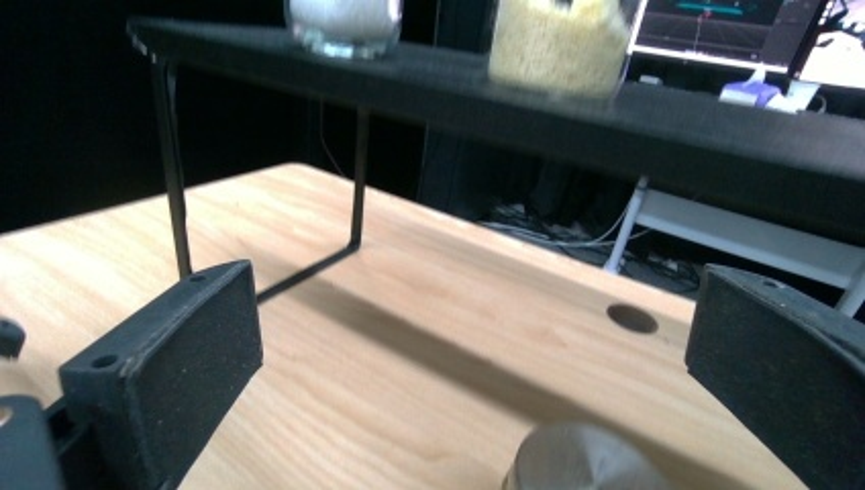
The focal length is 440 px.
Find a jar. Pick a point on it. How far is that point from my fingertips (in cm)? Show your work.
Where the fingertips would meet: at (466, 279), depth ≈ 11.2 cm
Jar: at (341, 27), depth ≈ 21.0 cm
Forward = object depth − fingertip depth = 21.0 − 11.2 = 9.8 cm
Right of the fingertips ≈ -5.2 cm
Down from the fingertips ≈ -11.3 cm
Straight-line distance = √(forward² + right² + down²) = √(9.8² + (-5.2)² + (-11.3)²) = 15.8 cm
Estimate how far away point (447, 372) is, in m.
0.338
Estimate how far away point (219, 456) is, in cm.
25.4
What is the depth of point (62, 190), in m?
1.022
